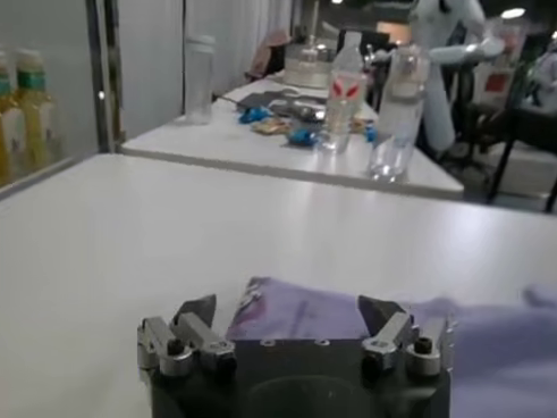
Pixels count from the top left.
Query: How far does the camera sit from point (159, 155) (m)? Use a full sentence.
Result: Point (159, 155) is at a depth of 0.624 meters.
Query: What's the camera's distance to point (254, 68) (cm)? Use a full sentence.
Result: The distance between the lens and point (254, 68) is 480.7 centimeters.
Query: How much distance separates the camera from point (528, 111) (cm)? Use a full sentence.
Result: Seen from the camera, point (528, 111) lies at a depth of 260.5 centimeters.
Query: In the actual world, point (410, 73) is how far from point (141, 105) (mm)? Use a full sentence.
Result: Point (410, 73) and point (141, 105) sit about 2051 millimeters from each other.
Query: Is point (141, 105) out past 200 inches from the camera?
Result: no
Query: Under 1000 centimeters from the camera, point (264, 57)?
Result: yes
